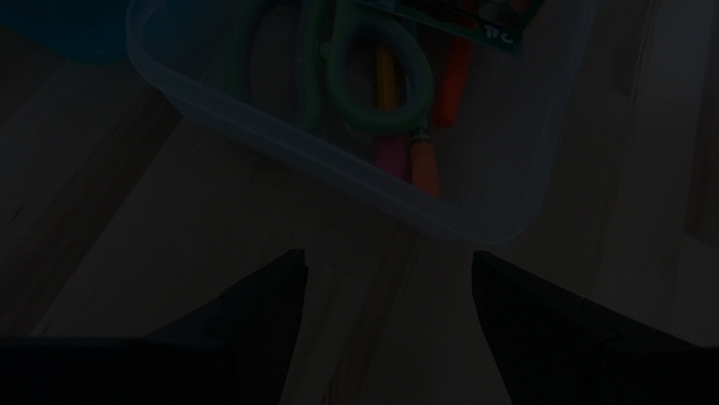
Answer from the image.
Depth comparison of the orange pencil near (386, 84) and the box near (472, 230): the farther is the orange pencil.
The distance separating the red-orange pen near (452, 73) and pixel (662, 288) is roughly 13.8 centimetres.
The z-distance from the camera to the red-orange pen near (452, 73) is 15.0 centimetres.
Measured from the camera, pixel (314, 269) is 12.8 centimetres away.
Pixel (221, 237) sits 12.3 centimetres from the camera.
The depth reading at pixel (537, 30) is 17.3 centimetres.
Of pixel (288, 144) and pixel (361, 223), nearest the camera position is pixel (288, 144).
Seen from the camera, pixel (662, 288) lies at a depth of 16.6 centimetres.
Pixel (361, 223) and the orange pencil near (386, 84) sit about 5.5 centimetres from each other.
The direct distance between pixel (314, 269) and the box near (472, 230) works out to 5.5 centimetres.
